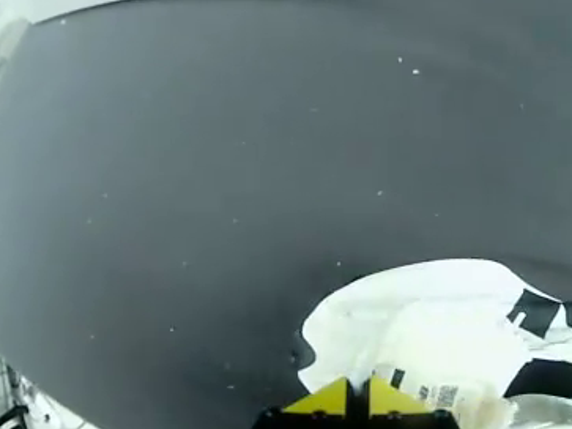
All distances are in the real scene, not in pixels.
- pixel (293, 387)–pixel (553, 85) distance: 32.1 cm
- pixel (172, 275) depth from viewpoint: 22.5 cm
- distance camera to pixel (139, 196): 23.5 cm
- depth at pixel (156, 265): 22.8 cm
